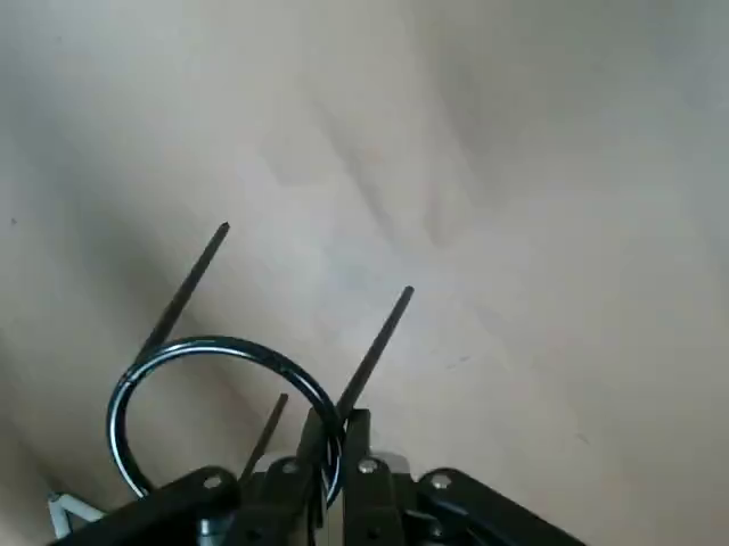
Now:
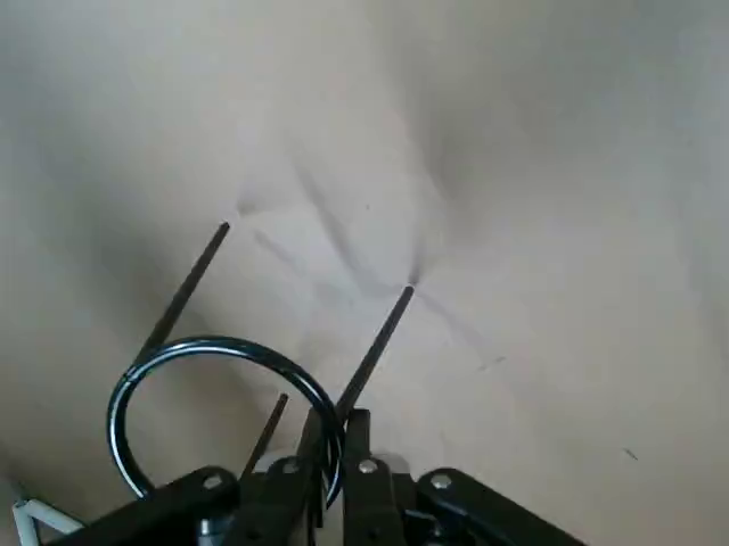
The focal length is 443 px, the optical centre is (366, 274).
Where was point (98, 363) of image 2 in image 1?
[117, 374]
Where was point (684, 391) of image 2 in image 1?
[613, 382]
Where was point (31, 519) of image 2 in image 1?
[64, 512]
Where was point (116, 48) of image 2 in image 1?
[125, 112]
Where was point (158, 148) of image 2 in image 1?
[162, 192]
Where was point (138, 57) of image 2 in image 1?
[143, 119]
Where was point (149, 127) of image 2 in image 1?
[154, 176]
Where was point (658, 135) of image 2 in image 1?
[572, 171]
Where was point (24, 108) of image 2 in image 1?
[50, 163]
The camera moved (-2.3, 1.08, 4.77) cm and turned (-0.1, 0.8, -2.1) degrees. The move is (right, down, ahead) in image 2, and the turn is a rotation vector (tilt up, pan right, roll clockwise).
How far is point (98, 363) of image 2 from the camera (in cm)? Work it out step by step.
Same point in image 1: (117, 374)
Lens distortion: small
Without the rotation = (117, 374) rotated by (0.1, -0.8, 2.1) degrees = (105, 365)
Disparity in x = 105 − 98 = 7 px, too small to triangulate
Estimated depth ≈ 31.3 cm
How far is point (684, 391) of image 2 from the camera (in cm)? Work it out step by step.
Same point in image 1: (613, 382)
Lens distortion: small
Without the rotation = (613, 382) rotated by (0.1, -0.8, 2.1) degrees = (601, 389)
Disparity in x = 601 − 684 = -83 px
Pixels from centre = 601 − 366 = 235 px
Depth = (focal length × move right − pixels from centre × move ahead) / disparity = (443 × (-2.3) − 235 × 4.77) / (-83) = (-1018.9 − 1120.95) / (-83) = -2139.85 / (-83) = 25.8 cm
